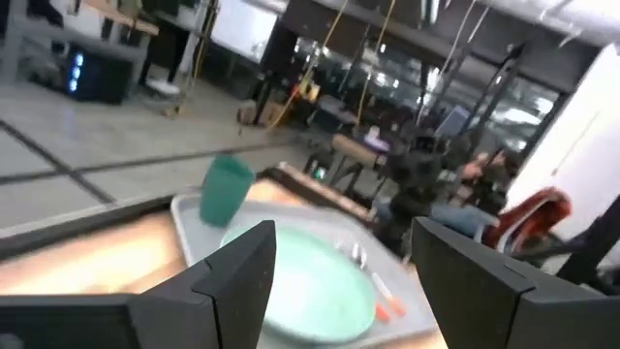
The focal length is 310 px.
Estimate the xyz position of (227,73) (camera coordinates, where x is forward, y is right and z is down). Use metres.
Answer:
(5.105, -1.395, -1.706)

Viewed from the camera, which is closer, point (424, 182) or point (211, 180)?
point (211, 180)

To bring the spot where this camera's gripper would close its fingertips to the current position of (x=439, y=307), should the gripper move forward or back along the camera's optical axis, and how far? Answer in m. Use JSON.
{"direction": "back", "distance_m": 0.024}

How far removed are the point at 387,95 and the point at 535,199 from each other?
113.93 inches

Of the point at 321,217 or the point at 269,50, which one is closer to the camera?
the point at 321,217

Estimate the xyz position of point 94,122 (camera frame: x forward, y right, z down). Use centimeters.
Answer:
(268.9, -188.9, -47.7)

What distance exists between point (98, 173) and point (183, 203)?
6.412ft

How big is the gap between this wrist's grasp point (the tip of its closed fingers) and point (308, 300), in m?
0.406

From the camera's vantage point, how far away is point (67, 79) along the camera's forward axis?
283.6cm

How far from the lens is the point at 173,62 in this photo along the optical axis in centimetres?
411.1

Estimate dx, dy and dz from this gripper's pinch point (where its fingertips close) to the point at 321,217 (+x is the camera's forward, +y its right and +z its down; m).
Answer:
(0.650, 0.010, 0.077)

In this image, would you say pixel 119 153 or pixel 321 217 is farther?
pixel 119 153

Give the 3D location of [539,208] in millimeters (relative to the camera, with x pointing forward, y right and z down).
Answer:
(2071, 1509, 207)

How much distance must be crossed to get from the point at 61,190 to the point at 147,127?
4.672 feet

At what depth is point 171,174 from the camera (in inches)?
97.82

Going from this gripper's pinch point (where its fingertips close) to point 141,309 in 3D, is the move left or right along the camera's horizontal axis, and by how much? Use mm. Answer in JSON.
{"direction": "left", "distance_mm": 31}

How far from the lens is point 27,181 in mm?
1714

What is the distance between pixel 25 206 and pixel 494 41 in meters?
5.165

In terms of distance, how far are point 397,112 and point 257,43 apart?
93.73 inches

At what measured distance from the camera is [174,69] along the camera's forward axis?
4182mm

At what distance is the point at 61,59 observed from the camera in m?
2.793

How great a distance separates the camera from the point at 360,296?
0.540 meters

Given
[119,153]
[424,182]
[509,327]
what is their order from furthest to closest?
[119,153], [424,182], [509,327]

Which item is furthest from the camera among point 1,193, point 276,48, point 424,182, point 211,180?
point 276,48

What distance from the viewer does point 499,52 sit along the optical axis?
4253 millimetres

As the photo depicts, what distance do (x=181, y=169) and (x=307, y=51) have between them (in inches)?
116.36

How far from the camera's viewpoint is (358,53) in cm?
462.2
